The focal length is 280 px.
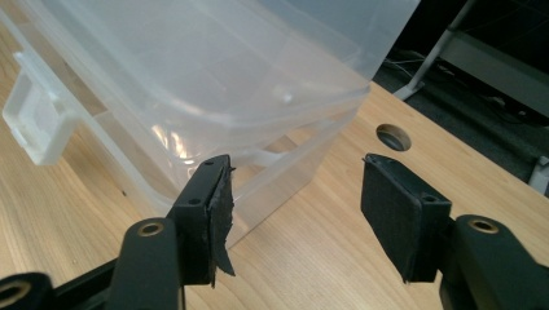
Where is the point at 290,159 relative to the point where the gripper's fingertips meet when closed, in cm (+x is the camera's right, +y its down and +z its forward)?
(0.2, -0.3, 7.6)

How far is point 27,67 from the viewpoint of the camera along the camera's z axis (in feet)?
0.646

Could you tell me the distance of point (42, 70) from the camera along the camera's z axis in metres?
0.194

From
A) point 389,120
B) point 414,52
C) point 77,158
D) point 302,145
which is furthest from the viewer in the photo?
point 414,52

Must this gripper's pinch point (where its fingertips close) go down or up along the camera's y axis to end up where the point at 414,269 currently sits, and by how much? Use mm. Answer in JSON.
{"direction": "down", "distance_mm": 24}

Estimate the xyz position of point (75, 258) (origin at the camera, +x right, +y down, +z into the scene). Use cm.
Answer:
(-15.2, 8.0, 21.4)

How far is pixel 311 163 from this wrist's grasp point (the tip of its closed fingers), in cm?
14.4

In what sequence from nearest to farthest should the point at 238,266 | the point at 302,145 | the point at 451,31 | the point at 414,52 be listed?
1. the point at 302,145
2. the point at 238,266
3. the point at 451,31
4. the point at 414,52

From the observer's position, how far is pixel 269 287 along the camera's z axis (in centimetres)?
22.8

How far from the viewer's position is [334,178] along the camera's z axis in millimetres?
309

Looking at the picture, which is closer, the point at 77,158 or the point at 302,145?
the point at 302,145

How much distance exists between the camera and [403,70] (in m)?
1.733

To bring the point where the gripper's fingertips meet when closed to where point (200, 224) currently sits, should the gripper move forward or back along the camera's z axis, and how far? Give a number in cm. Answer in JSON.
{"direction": "back", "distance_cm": 4.3}

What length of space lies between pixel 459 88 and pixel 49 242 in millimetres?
2063

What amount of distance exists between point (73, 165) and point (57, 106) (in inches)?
3.95

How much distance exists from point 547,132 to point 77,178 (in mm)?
2188

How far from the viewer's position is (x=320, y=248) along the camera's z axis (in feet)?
0.841

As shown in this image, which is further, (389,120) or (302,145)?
(389,120)

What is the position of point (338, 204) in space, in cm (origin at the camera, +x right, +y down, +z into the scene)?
(6.6, 5.1, 29.0)

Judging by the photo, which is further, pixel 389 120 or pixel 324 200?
pixel 389 120

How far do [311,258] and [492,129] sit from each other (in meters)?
1.732

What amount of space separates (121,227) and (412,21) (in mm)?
2000

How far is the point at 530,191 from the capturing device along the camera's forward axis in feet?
1.165

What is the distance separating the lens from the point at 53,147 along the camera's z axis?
0.198 meters

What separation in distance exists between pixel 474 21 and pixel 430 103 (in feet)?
1.425

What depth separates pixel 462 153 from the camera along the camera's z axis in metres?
0.378

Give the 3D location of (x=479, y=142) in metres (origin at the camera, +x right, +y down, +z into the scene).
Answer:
(1.054, -0.062, 1.431)
